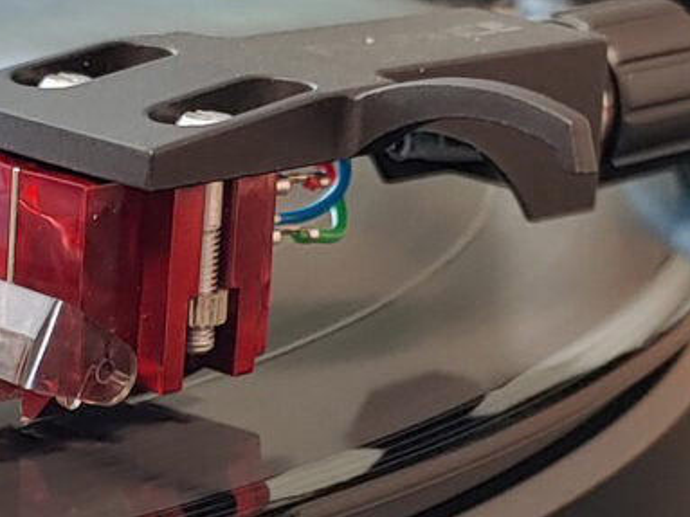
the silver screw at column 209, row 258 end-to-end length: 0.6 inches
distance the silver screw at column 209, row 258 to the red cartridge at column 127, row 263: 0.3 inches
